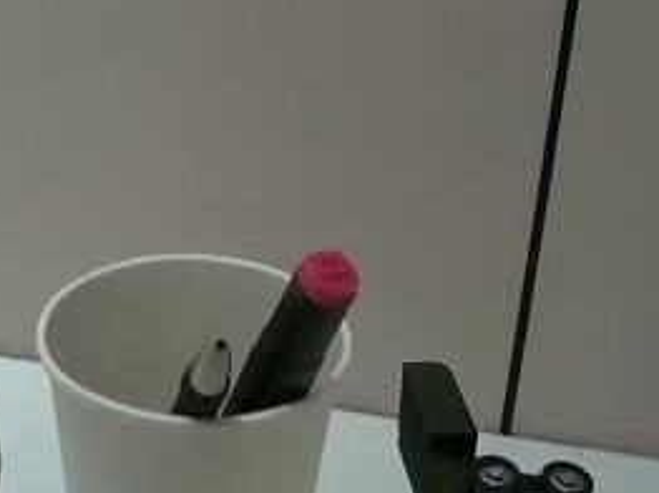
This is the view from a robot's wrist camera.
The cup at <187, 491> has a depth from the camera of 0.258 metres.
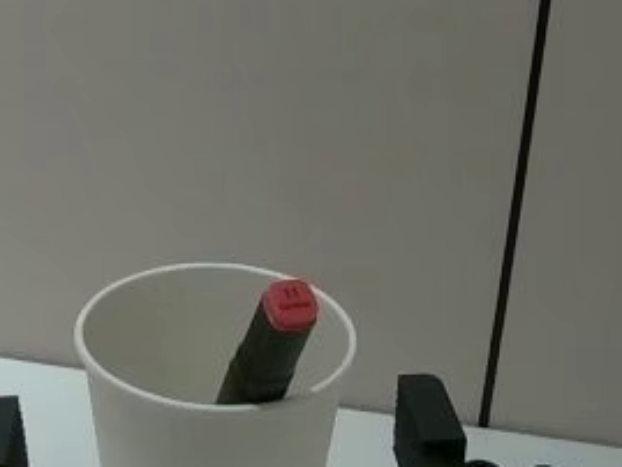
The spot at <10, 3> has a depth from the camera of 0.386 metres.
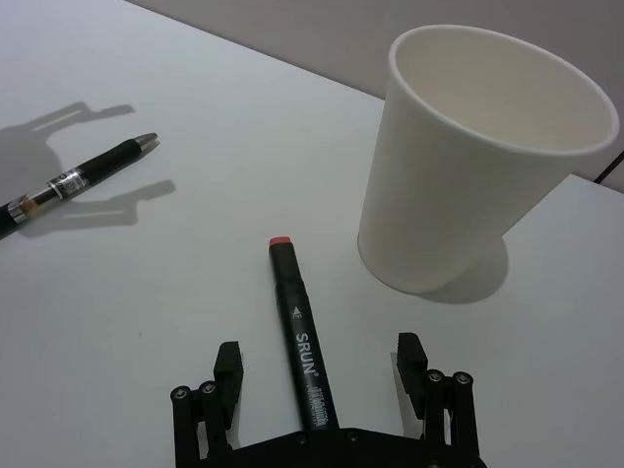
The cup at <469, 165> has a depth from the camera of 0.129 metres.
